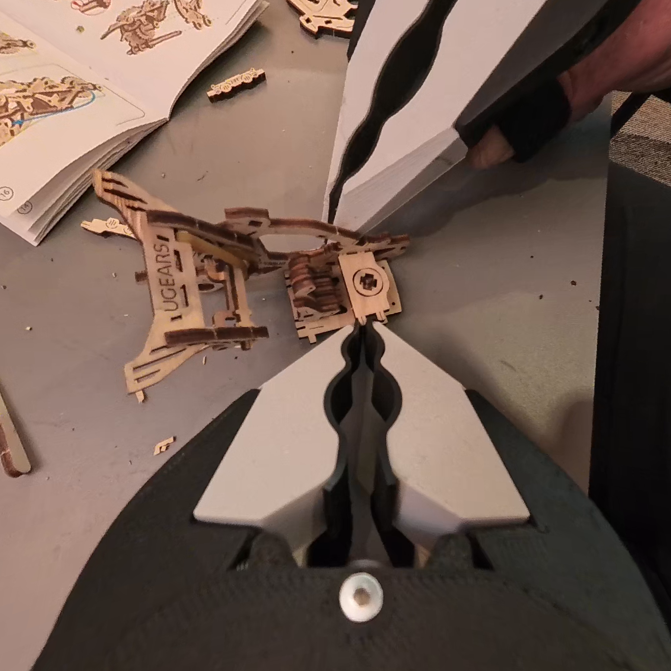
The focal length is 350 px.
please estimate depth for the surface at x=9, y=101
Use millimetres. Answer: 177 mm
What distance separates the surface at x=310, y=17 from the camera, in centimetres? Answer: 20.7 cm
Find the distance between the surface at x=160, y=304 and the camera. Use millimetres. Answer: 96 mm
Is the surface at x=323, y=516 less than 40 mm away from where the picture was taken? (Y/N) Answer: N
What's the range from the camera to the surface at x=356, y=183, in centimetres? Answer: 13.2 cm
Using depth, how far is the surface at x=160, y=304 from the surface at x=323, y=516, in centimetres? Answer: 6.8 cm
